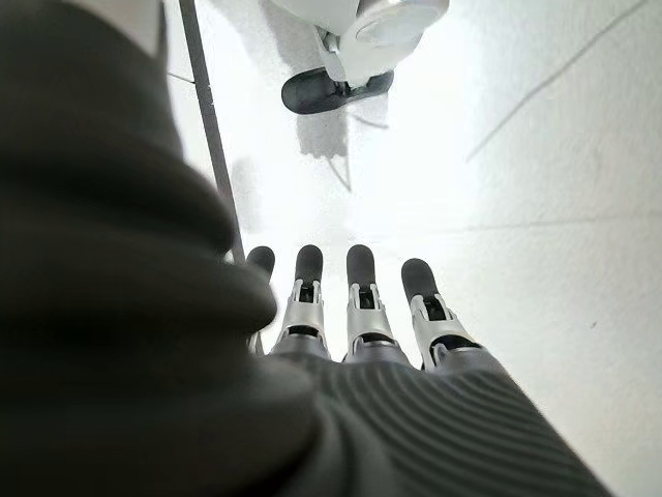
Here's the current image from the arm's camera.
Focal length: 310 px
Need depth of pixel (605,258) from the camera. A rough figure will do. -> Close to 50 centimeters.
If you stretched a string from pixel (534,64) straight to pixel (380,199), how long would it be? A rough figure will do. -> ~30 centimeters
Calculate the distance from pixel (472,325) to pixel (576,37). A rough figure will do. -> They're about 47 centimeters apart.
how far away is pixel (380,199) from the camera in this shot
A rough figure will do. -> 57 centimeters.
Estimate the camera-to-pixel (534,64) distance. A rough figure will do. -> About 46 centimeters from the camera.
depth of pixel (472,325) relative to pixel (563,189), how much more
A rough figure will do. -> Something like 9 centimeters.
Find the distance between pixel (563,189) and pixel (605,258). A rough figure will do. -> approx 14 centimeters
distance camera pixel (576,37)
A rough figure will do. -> Maybe 42 centimeters.
